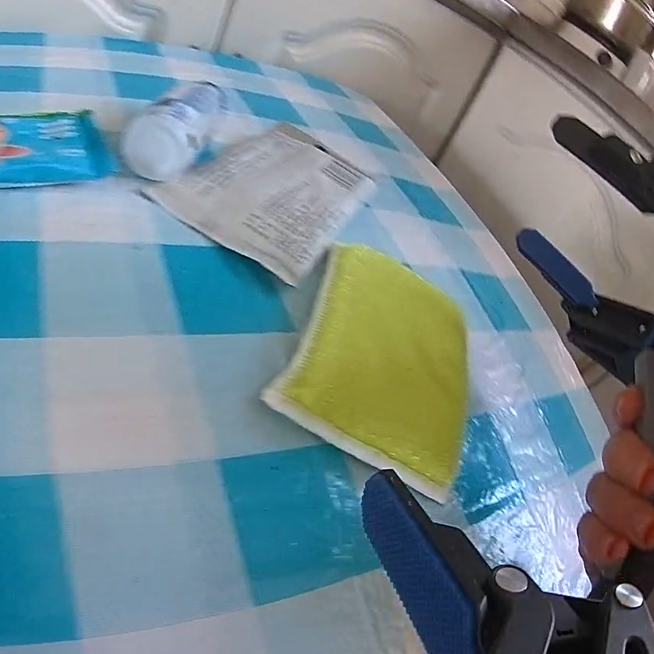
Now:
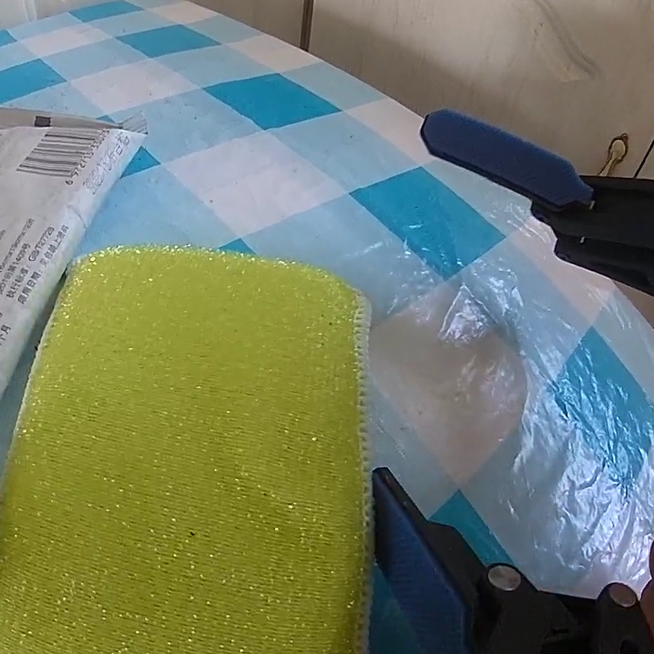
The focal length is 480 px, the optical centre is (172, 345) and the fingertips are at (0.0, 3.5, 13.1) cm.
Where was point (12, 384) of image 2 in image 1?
[314, 269]
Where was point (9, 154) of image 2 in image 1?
[312, 159]
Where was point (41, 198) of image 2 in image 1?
[334, 192]
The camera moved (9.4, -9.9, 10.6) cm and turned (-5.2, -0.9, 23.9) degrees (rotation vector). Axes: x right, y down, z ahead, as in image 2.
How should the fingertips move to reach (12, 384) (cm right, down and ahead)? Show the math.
Same point in image 1: (314, 269)
Lens distortion: small
With the camera's turn undone = (314, 269) rotated by (5.2, 0.9, -23.9) degrees = (272, 170)
Disparity in x = 272 - 12 = 260 px
Pixels from centre = 272 - 172 = 100 px
Depth = (focal length · move right - pixels from centre · move ahead) / disparity = (480 · 9.4 - 100 · 10.6) / 260 = (4512 - 1060) / 260 = 3452 / 260 = 13.3 cm
Right of the camera ≈ -4.7 cm
Down from the camera ≈ 1.1 cm
Offset = (right, down, depth) - fingertips = (-4.7, 1.1, 13.3) - (0.0, 3.5, 13.1) = (-4.7, -2.4, 0.2) cm
Would closing now pinch that exact spot? no
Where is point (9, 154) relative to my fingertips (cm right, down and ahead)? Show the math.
Same point in image 1: (312, 159)
Lens distortion: too large to triangulate
Depth by eye ≈ 16.6 cm
Right of the camera ≈ -6.3 cm
Down from the camera ≈ -7.3 cm
Offset = (right, down, depth) - fingertips = (-6.3, -7.3, 16.6) - (0.0, 3.5, 13.1) = (-6.3, -10.8, 3.5) cm
Would closing now pinch that exact spot? no
